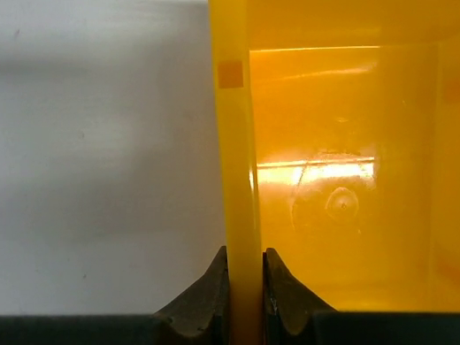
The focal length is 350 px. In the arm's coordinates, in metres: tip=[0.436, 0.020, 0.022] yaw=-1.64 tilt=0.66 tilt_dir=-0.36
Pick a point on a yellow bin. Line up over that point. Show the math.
Yellow bin: at (373, 103)
Where the gripper would land: (230, 229)
Error right in the image: about 0.083 m
Error up in the image: about 0.066 m
Image right, in the arm's axes = (cos(yaw), sin(yaw)) = (cos(-1.64), sin(-1.64)) = (-0.069, -0.998)
Image up, in the arm's axes = (-sin(yaw), cos(yaw)) = (0.998, -0.069)
Move = error right * image right + error up * image up = 0.083 * (-0.069, -0.998) + 0.066 * (0.998, -0.069) = (0.060, -0.087) m
New position = tip + move = (0.436, 0.020) + (0.060, -0.087) = (0.496, -0.067) m
Length of the move = sqrt(0.060^2 + (-0.087)^2) = 0.106 m
Lined up to begin with (within 0.02 m)? 0.106 >= 0.02, so no
